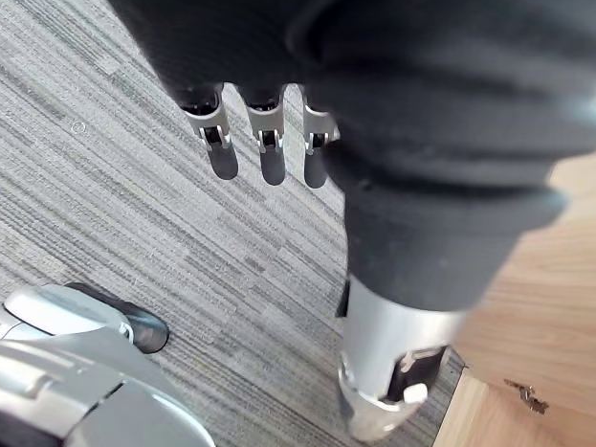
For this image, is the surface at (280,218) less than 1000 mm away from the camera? yes
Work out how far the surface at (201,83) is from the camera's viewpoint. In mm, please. around 75 mm
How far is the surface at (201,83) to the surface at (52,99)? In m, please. around 0.648 m
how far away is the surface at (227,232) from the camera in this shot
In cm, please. around 60.5 cm
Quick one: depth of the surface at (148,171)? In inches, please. around 22.6 in
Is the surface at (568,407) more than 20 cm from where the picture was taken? yes
